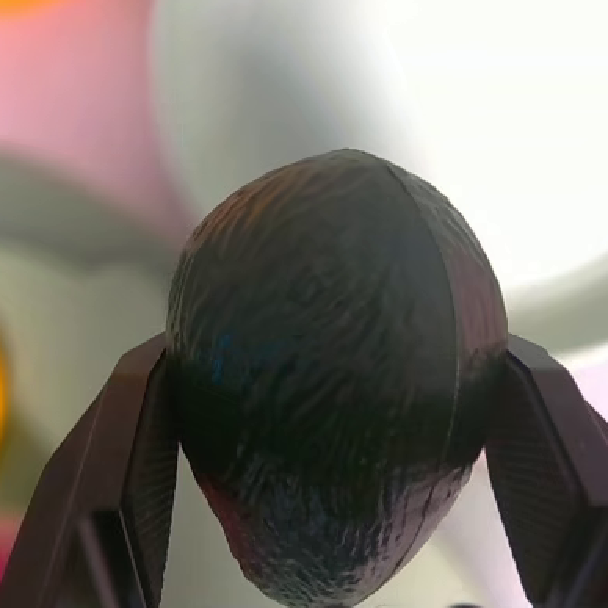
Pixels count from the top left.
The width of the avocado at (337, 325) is 0.07 m.
